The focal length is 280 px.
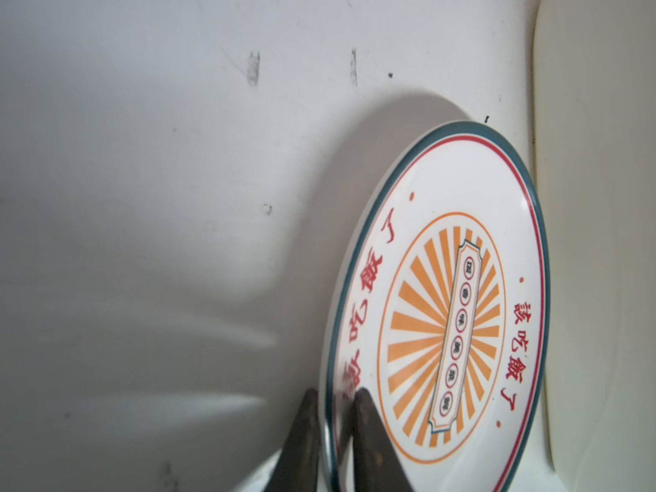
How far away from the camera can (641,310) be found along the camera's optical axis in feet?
0.548

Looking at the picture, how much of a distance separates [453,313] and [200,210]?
4.88 inches

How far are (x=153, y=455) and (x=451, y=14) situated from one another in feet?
0.639

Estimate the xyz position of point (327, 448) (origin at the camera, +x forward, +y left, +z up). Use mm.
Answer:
(87, 0, -57)

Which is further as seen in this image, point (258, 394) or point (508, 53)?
point (508, 53)

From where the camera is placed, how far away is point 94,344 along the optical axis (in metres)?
0.063

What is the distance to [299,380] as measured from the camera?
0.095m

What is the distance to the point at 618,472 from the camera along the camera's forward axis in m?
0.202

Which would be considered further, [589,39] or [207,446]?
[589,39]

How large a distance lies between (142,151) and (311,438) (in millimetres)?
76

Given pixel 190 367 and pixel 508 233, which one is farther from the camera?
pixel 508 233

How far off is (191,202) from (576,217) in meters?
0.230

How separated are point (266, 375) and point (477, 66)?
0.576 feet

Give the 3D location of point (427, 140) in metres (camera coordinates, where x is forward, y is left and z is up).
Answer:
(0.111, -0.039, 0.039)

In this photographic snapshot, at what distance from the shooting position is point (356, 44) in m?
0.100

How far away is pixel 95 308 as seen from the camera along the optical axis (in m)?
0.063

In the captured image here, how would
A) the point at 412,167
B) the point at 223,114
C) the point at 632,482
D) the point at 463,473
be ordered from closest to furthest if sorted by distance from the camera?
1. the point at 223,114
2. the point at 412,167
3. the point at 463,473
4. the point at 632,482

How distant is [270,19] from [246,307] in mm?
78

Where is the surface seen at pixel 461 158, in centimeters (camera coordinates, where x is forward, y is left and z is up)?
(12.8, -6.1, 3.7)

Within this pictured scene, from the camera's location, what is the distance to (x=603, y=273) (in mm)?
180

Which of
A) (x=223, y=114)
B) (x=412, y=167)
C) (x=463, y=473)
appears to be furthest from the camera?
(x=463, y=473)

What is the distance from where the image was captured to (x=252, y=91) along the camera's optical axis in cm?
7.9

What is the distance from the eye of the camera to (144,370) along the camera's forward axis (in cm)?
6.9
